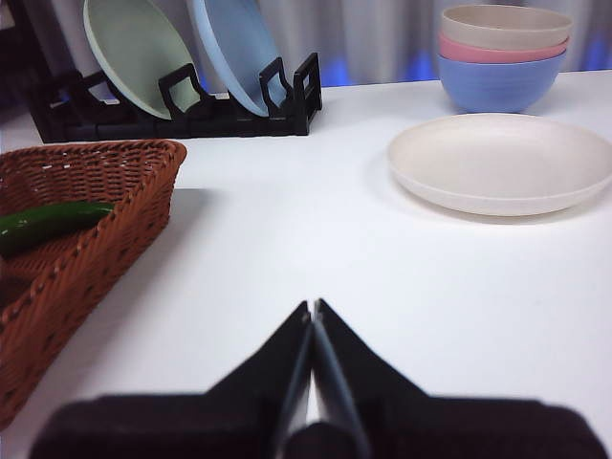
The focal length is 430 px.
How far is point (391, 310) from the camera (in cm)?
28.5
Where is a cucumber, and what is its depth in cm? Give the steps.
Location: (48, 225)
Endpoints: (48, 204), (60, 238)
Size in pixels = √((60 - 48)² + (238 - 204)²) = 36 px
True size ≈ 2.9 cm
Depth = focal length × true size / size in pixels = 430 × 2.9 / 36 = 34.6 cm
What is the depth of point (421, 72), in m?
0.80
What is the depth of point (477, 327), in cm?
26.6
